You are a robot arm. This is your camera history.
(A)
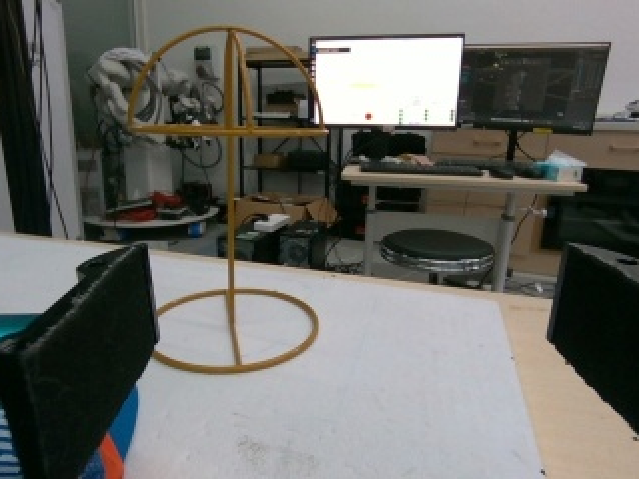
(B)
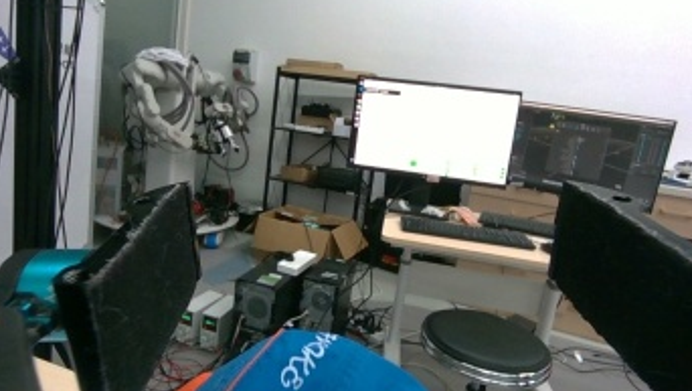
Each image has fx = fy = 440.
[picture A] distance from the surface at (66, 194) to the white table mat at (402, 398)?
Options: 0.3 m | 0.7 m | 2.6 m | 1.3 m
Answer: 2.6 m
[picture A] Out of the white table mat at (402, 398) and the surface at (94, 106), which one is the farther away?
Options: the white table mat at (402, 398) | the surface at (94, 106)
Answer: the surface at (94, 106)
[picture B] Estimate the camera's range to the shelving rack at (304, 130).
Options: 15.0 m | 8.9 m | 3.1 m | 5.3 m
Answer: 3.1 m
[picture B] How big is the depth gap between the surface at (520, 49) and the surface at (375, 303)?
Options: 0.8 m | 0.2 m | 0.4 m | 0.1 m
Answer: 0.4 m
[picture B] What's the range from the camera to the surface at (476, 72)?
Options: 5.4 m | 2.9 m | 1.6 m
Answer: 2.9 m
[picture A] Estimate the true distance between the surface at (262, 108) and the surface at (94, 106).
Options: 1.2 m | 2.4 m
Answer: 1.2 m
